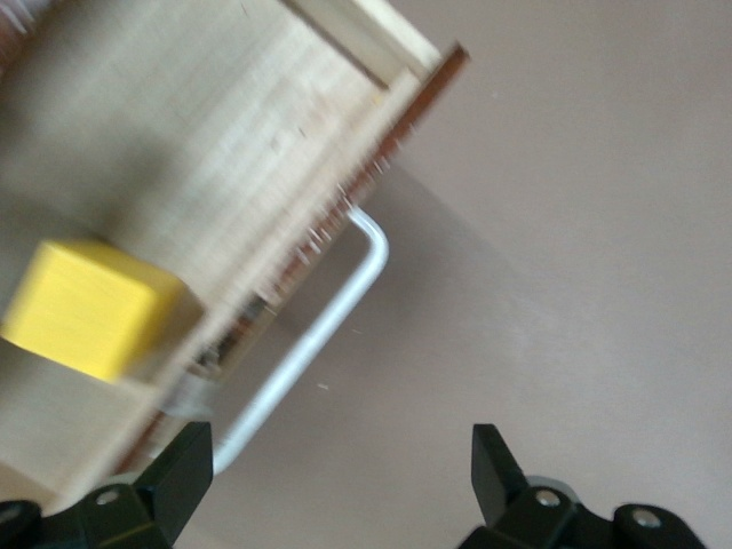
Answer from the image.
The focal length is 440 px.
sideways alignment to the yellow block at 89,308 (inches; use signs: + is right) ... -5
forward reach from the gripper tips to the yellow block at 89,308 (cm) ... 4
